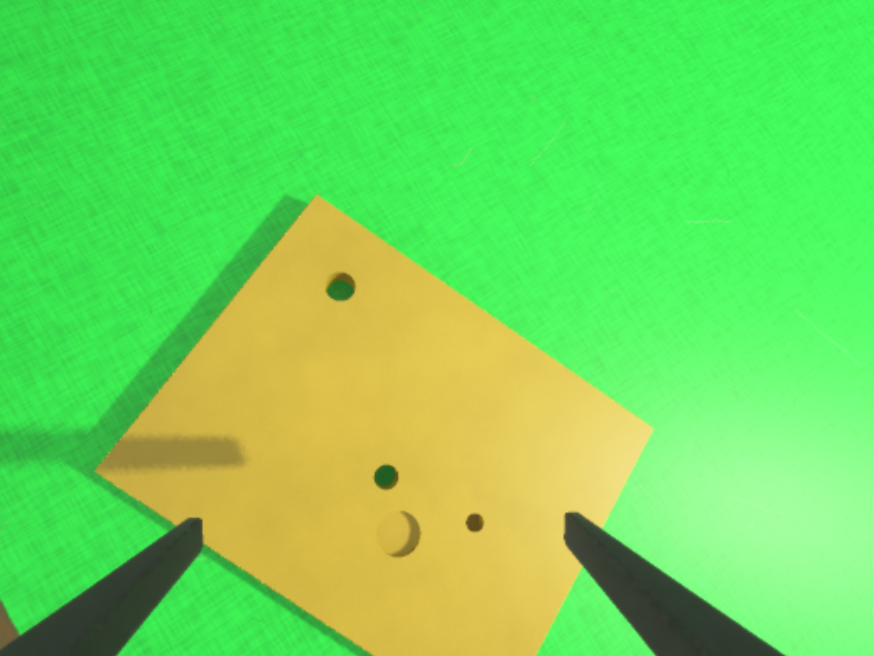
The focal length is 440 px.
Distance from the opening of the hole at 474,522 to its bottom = 0.7 cm
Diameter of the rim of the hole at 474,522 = 0.8 cm
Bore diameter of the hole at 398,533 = 2.0 cm
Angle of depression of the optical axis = 72 degrees
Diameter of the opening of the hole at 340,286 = 1.4 cm
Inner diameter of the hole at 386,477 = 1.1 cm
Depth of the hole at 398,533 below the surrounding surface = 0.3 cm
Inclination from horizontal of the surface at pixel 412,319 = 0 degrees
